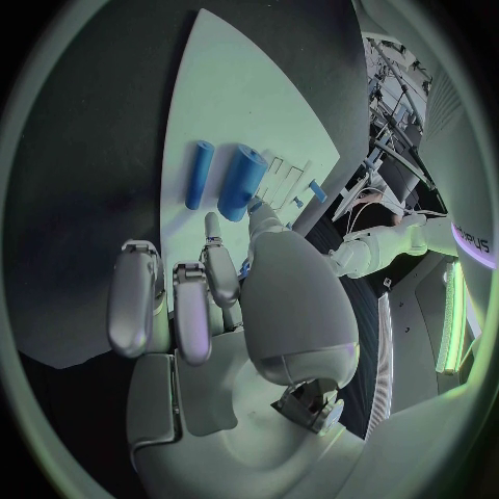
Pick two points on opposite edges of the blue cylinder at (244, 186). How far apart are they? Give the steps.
Actual size ≈ 3.1 cm
Edges: (225, 178), (256, 191)
Size in the image = sqrt((256 - 225)^2 + (191 - 178)^2) = 34 px
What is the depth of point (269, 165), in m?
0.150
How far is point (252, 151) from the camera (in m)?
0.118
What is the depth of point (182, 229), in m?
0.150
